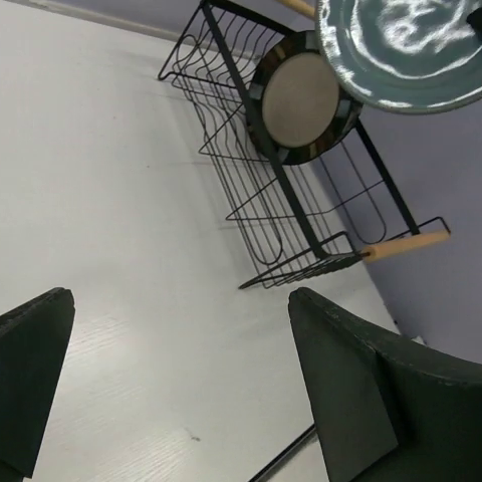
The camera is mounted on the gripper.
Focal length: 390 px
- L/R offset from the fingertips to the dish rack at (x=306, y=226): right by 13.5 cm
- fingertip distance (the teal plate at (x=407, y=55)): 41.1 cm
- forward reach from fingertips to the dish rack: 22.5 cm
